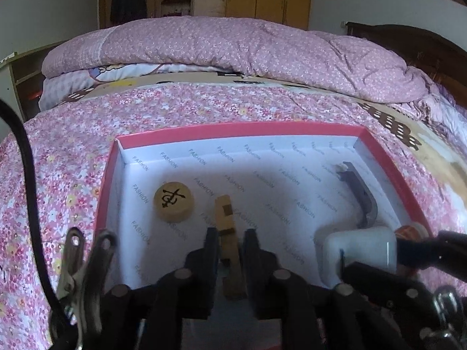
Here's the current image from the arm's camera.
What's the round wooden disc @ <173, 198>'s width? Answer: 0.030m.
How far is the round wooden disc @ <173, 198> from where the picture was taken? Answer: 0.146m.
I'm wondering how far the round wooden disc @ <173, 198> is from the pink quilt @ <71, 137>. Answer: 0.223m.
